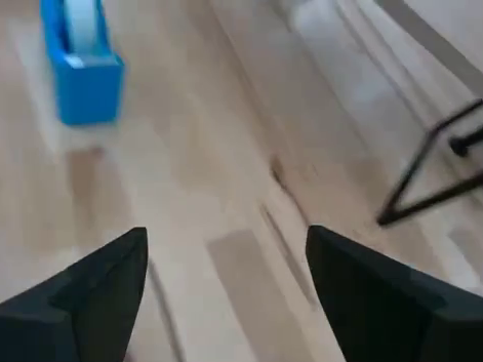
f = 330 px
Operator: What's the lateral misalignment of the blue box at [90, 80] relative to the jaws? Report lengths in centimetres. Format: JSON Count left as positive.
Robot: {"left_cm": 8.8}
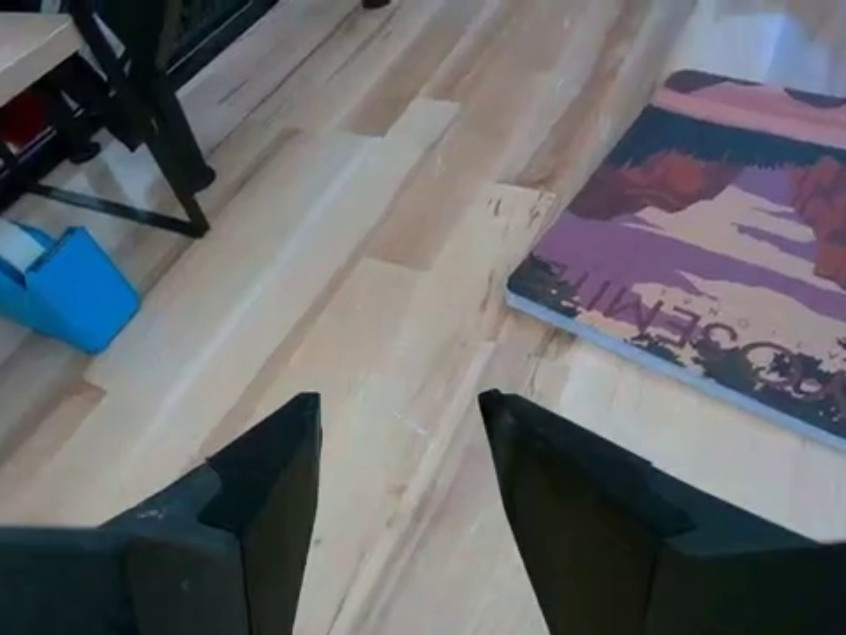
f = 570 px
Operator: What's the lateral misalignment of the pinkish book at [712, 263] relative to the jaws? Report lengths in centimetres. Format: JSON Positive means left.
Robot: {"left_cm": -17.2}
